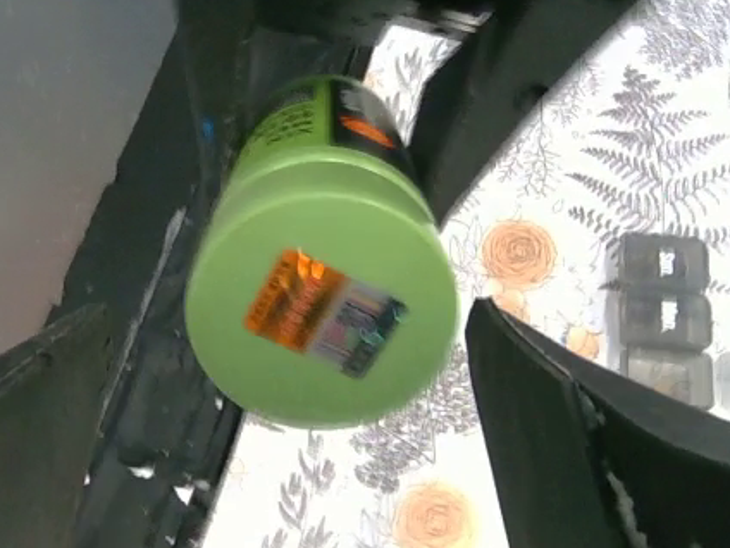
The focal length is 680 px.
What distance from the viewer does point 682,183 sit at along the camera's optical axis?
15.18 inches

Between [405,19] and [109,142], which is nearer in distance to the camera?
[405,19]

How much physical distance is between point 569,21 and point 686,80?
0.31m

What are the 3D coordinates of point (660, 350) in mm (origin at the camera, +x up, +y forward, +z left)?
(-36, 337, -139)

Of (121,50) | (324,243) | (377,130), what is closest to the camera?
(324,243)

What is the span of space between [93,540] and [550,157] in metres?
0.32

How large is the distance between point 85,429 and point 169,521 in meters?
0.25

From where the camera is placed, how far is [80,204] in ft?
1.32

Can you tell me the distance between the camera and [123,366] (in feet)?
1.21

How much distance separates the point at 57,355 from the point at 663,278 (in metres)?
0.31

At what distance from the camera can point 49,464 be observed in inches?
4.24

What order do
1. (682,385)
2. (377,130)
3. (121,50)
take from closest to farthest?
1. (377,130)
2. (682,385)
3. (121,50)

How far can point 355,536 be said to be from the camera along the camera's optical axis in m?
0.34

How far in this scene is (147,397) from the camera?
14.42 inches

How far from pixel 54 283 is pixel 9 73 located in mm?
163

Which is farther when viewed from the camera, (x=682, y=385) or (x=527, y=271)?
(x=527, y=271)

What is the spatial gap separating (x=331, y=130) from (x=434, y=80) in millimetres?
66

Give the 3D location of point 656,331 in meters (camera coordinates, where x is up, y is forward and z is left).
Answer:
(-0.027, 0.340, -0.139)

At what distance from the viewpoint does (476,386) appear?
0.15 meters

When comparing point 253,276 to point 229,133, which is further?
point 229,133

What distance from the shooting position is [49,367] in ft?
0.35

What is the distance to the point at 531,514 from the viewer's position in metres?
0.12

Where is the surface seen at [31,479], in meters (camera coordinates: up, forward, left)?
(-0.032, 0.102, 0.052)
